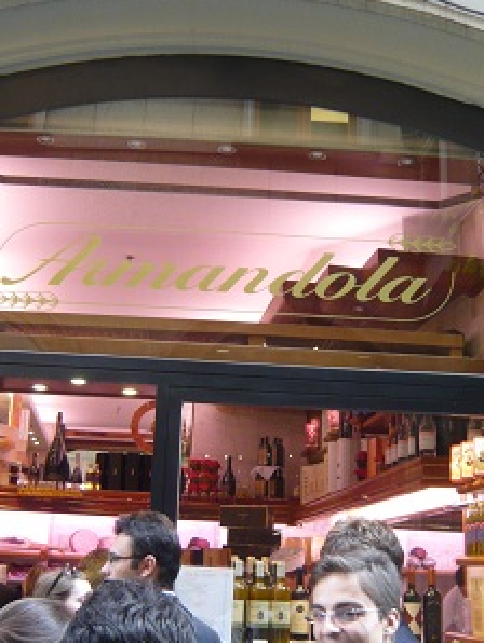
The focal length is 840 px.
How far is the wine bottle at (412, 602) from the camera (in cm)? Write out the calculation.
Opposite edges: (412, 570), (414, 635)
True size ≈ 27.0 cm
Size in the image = sqrt((414 - 412)^2 + (635 - 570)^2) = 65 px
Depth = focal length * true size / size in the image = 840 * 27.0 / 65 = 348.9 cm
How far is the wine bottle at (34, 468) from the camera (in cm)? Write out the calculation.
Opposite edges: (35, 451), (33, 483)
True size ≈ 29.5 cm
Size in the image = sqrt((35 - 33)^2 + (483 - 451)^2) = 32 px
Depth = focal length * true size / size in the image = 840 * 29.5 / 32 = 774.4 cm
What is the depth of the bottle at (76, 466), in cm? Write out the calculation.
Opposite edges: (77, 451), (76, 484)
True size ≈ 29.8 cm
Size in the image = sqrt((77 - 76)^2 + (484 - 451)^2) = 33 px
Depth = focal length * true size / size in the image = 840 * 29.8 / 33 = 758.5 cm
